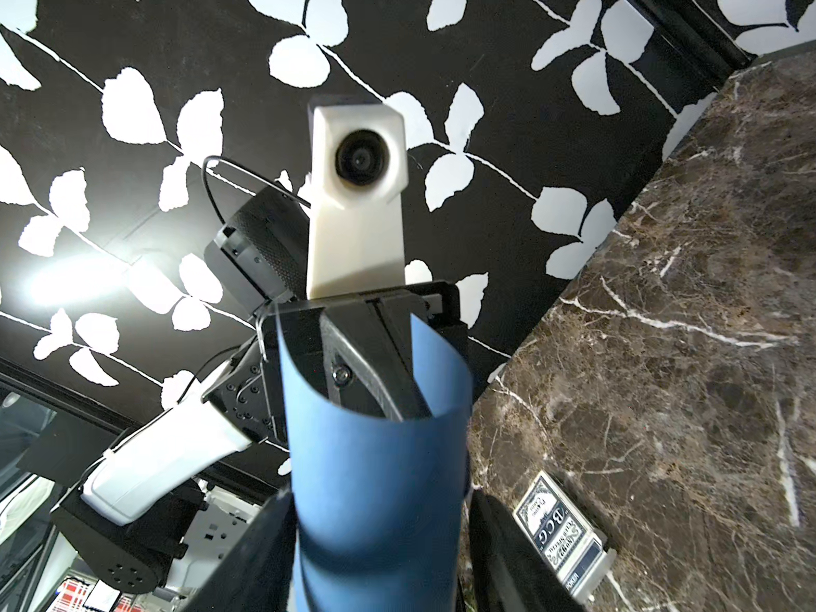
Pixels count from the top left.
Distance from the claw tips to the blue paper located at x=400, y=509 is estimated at 2.5 cm.
